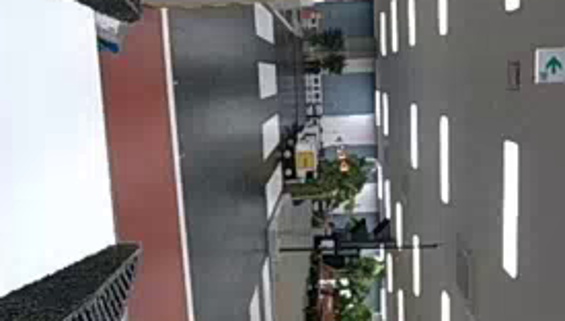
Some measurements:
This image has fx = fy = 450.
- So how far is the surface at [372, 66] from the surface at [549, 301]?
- 830.7 cm
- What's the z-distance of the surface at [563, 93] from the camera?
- 291.8 cm
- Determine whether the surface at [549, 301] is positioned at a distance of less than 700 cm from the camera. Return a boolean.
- true
